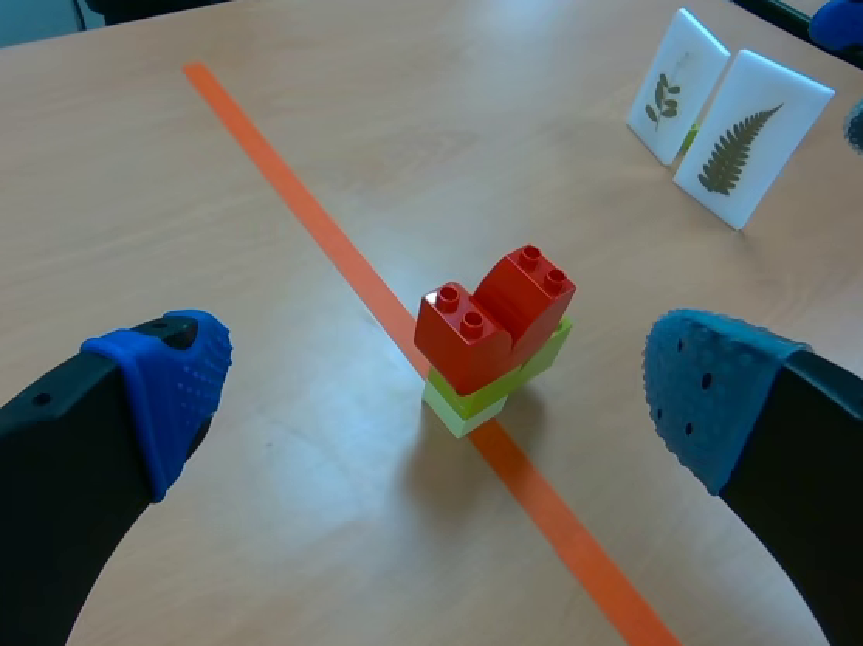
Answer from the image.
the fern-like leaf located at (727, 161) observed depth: 42.5 cm
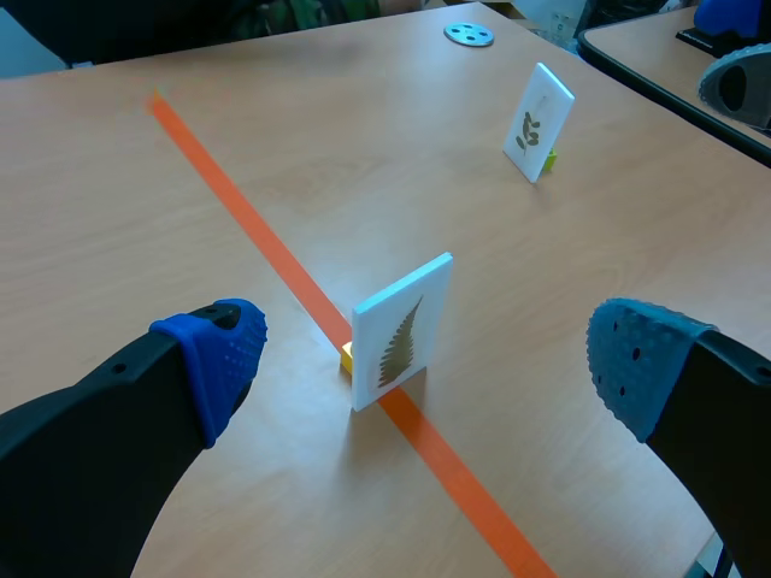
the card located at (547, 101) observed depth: 45.6 cm
